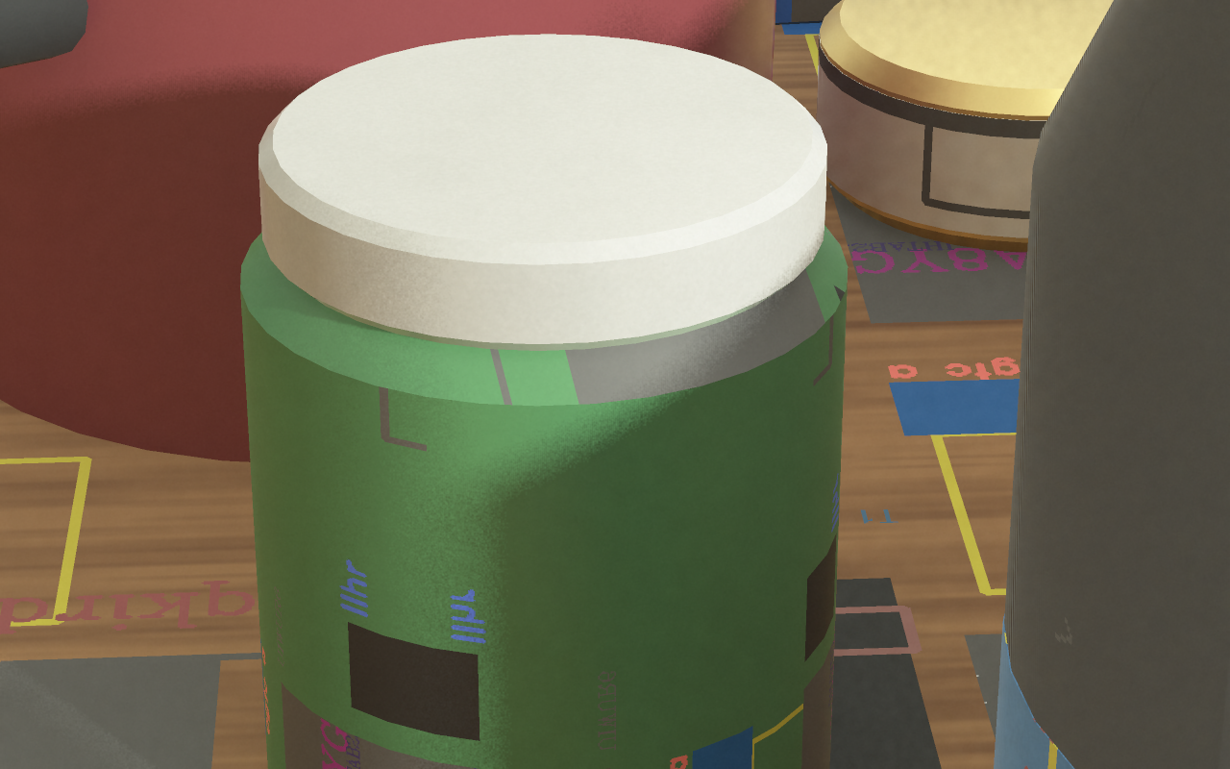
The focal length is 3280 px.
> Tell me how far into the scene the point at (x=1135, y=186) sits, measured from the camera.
approx. 0.206 metres
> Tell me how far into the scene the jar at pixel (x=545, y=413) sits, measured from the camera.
approx. 0.413 metres
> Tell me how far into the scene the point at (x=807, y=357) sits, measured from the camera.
approx. 0.431 metres
